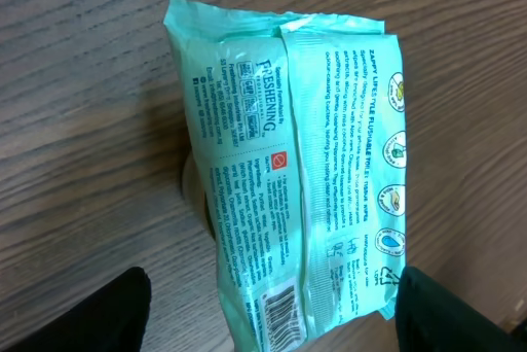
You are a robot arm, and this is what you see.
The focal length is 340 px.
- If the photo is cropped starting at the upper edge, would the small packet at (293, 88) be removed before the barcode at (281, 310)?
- Yes
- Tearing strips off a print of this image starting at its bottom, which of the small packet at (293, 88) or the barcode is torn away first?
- The barcode
